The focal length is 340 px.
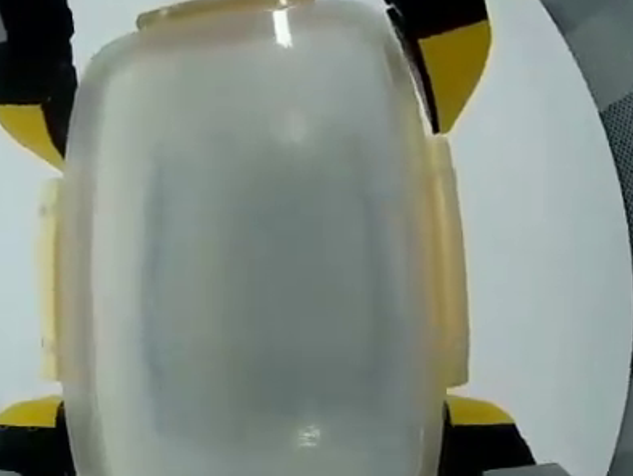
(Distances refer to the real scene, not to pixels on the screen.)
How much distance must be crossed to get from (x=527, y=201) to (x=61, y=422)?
213mm

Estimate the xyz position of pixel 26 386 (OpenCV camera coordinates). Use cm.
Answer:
(-17.1, 9.1, 13.4)

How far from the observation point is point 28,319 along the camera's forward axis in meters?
0.141

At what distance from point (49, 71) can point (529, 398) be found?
23.9cm

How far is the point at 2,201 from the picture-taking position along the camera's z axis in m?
0.152

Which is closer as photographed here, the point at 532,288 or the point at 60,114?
the point at 60,114

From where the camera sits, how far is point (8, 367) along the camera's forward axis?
13.5cm

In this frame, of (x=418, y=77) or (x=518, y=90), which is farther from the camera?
(x=518, y=90)

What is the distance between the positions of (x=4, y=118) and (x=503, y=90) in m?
0.234

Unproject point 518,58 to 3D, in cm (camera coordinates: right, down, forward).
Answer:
(13.6, -11.4, 17.0)

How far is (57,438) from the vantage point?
5.6 cm

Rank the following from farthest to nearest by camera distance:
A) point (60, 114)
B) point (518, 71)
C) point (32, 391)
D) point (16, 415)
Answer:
point (518, 71), point (32, 391), point (60, 114), point (16, 415)

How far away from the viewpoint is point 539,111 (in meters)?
0.164

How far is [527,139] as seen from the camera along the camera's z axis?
6.31 inches

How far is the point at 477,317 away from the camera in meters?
0.145

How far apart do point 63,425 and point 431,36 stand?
0.138 m

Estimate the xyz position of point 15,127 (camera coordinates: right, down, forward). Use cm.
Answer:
(-9.3, -3.6, 7.1)

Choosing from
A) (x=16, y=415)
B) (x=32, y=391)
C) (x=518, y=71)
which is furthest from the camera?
(x=518, y=71)

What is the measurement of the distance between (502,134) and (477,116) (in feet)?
0.054

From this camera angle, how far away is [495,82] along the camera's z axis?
0.166m

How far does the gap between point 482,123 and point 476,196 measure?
0.043 metres

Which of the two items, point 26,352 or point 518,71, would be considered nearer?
point 26,352

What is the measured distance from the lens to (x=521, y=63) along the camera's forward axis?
0.555 ft
